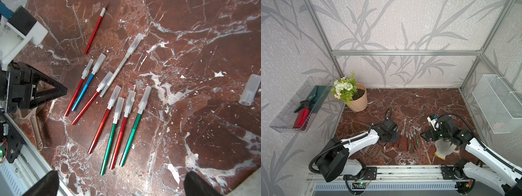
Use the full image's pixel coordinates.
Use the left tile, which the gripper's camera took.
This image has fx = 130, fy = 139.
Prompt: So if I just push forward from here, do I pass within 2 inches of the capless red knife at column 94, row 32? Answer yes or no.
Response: no

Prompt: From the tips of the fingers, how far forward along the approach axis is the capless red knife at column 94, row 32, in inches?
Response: around 11.6 inches

